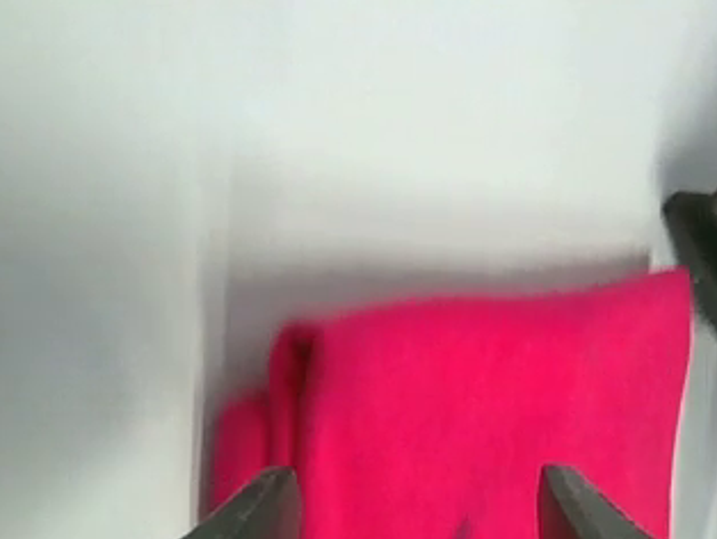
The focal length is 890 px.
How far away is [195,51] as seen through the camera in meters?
0.154

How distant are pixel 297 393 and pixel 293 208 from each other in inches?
1.41

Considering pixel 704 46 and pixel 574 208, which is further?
pixel 704 46

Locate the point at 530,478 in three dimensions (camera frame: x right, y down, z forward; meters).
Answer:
(0.049, 0.059, 0.248)

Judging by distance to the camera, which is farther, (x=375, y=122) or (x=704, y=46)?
(x=704, y=46)

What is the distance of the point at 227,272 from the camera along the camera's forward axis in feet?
0.537

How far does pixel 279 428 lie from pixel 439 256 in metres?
0.071

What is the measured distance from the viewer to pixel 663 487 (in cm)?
34.2

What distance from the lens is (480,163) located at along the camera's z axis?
0.768 ft

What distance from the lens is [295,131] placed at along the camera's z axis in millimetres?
176

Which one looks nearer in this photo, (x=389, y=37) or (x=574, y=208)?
(x=389, y=37)

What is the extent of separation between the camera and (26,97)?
0.130 m

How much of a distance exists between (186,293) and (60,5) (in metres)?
0.048

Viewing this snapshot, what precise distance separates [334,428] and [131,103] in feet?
0.237

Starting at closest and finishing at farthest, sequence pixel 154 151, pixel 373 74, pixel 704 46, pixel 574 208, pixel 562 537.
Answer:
pixel 562 537
pixel 154 151
pixel 373 74
pixel 574 208
pixel 704 46

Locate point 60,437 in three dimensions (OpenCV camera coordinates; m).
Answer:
(-0.046, 0.026, 0.138)

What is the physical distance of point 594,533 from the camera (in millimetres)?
106

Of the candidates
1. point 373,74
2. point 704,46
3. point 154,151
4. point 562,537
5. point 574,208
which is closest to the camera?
point 562,537

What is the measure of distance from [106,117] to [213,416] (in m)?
0.056

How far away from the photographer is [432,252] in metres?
0.219

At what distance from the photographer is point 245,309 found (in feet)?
0.552

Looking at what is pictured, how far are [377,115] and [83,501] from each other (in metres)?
0.101

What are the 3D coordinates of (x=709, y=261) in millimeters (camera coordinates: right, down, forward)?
(149, -4, 372)
